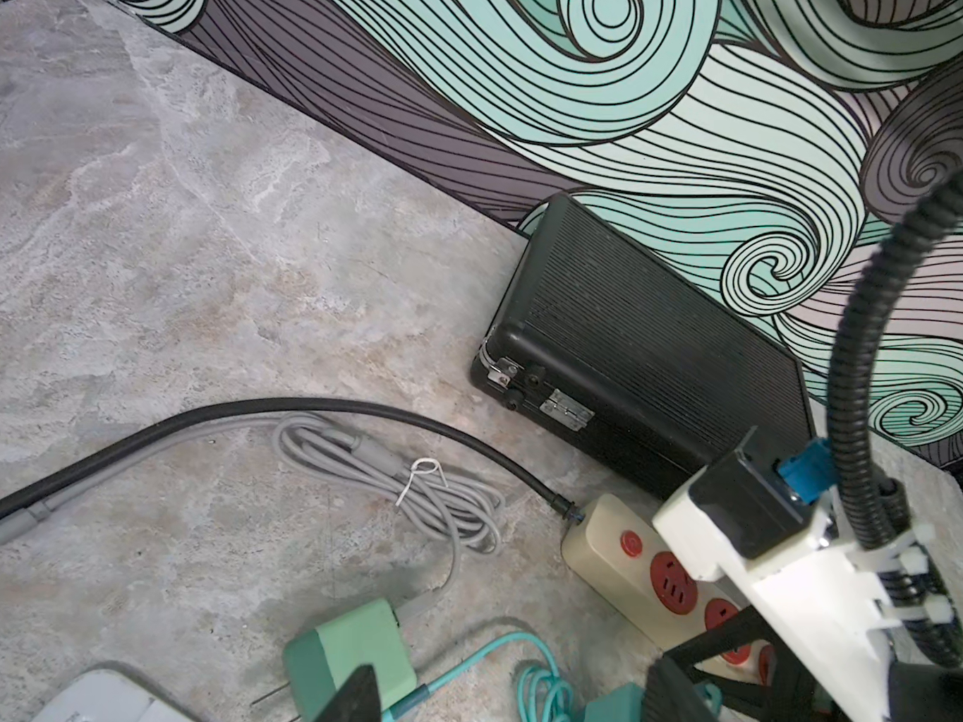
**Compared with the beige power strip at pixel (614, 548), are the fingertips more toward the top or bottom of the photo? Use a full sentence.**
The fingertips are nearer the bottom of the photo than the beige power strip at pixel (614, 548).

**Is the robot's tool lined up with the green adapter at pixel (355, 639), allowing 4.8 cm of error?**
No

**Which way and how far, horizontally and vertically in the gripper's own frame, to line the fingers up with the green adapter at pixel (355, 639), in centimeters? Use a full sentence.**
The alignment correction needed for the green adapter at pixel (355, 639) in the end effector's frame is 6.8 cm left and 8.8 cm down.

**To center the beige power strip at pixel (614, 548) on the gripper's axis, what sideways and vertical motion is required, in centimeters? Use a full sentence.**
Aligning the claw with the beige power strip at pixel (614, 548) in the end effector's frame takes 6.3 cm right and 11.9 cm down.

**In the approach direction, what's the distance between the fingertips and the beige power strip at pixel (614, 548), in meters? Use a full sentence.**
Counting only the direction the gripper points, the beige power strip at pixel (614, 548) is ahead of the jaw tips by 0.163 m.

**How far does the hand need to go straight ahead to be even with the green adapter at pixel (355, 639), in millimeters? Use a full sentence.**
To be level with the green adapter at pixel (355, 639), the gripper must still advance 78 mm.

